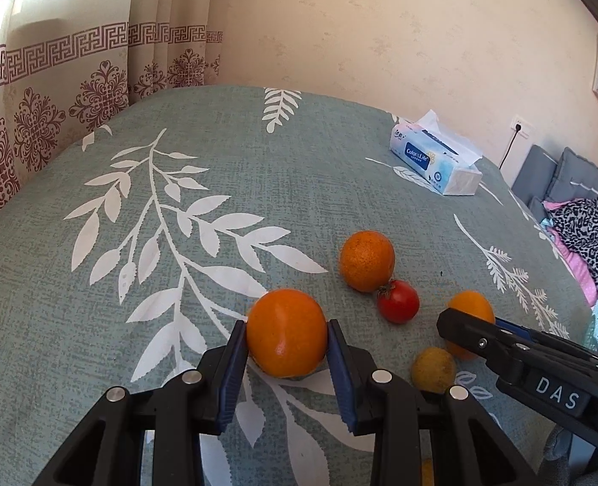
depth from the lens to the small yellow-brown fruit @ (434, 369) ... 0.113 m
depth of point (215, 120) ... 0.323 m
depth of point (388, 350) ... 0.139 m
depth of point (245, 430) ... 0.095 m
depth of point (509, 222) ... 0.309 m
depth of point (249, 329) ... 0.106 m
